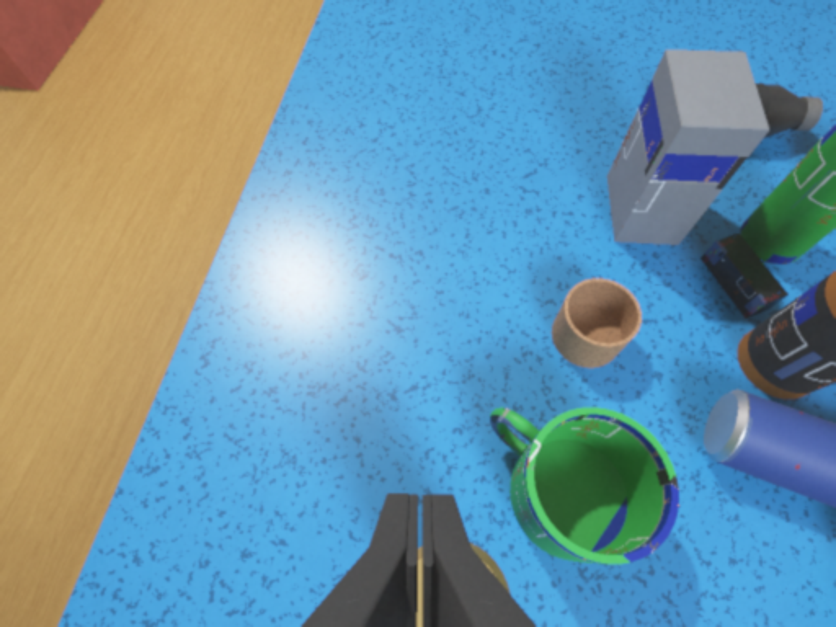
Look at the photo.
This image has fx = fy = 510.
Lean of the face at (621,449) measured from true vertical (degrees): 1°
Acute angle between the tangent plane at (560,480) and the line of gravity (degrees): 90°
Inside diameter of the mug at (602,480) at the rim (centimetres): 7.8 cm
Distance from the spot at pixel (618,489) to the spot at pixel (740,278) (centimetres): 20.0 cm
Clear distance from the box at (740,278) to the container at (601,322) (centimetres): 10.0 cm
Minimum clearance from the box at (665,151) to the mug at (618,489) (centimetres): 18.2 cm
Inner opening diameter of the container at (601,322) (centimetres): 5.1 cm
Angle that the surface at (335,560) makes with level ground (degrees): 0°
